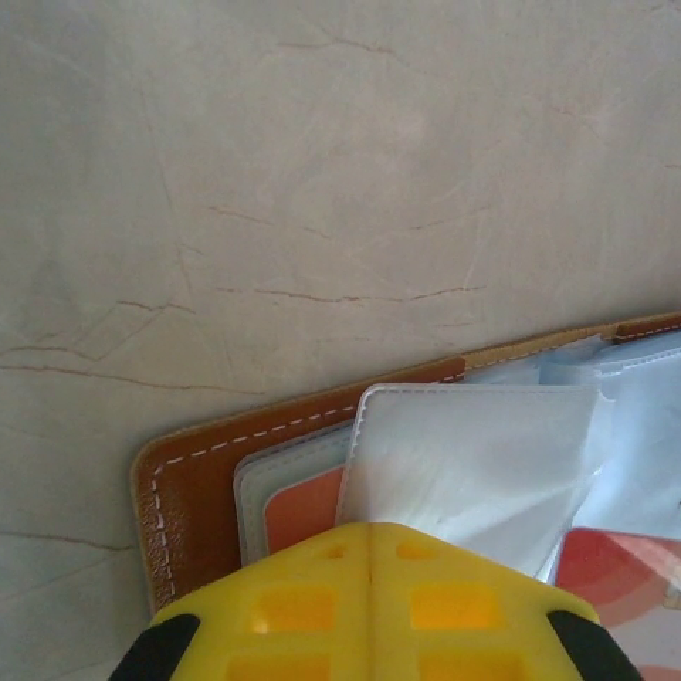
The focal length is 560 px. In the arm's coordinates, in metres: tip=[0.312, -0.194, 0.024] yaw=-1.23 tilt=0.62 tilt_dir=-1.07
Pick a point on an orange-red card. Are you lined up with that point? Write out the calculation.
Orange-red card: pixel (300, 511)
Going straight down, the gripper lands at: (339, 523)
Offset right in the picture ≈ -0.012 m
Offset up in the picture ≈ 0.013 m
Picture right, in the arm's axes = (cos(yaw), sin(yaw)) = (cos(-1.23), sin(-1.23)) = (0.334, -0.942)
Picture up, in the arm's axes = (-sin(yaw), cos(yaw)) = (0.942, 0.334)
Move = offset right * picture right + offset up * picture up = -0.012 * (0.334, -0.942) + 0.013 * (0.942, 0.334) = (0.008, 0.016) m
New position = tip + move = (0.312, -0.194) + (0.008, 0.016) = (0.320, -0.178) m
Length of the move = sqrt(0.008^2 + 0.016^2) = 0.018 m
Lined up (within 0.02 m)? 0.018 < 0.02, so yes
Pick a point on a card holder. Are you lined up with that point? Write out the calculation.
Card holder: pixel (203, 483)
Going straight down, the gripper lands at: (339, 523)
Offset right in the picture ≈ -0.024 m
Offset up in the picture ≈ 0.021 m
Picture right, in the arm's axes = (cos(yaw), sin(yaw)) = (cos(-1.23), sin(-1.23)) = (0.334, -0.942)
Picture up, in the arm's axes = (-sin(yaw), cos(yaw)) = (0.942, 0.334)
Move = offset right * picture right + offset up * picture up = -0.024 * (0.334, -0.942) + 0.021 * (0.942, 0.334) = (0.012, 0.030) m
New position = tip + move = (0.312, -0.194) + (0.012, 0.030) = (0.324, -0.164) m
Length of the move = sqrt(0.012^2 + 0.030^2) = 0.032 m
Lined up (within 0.02 m)? 0.032 >= 0.02, so no
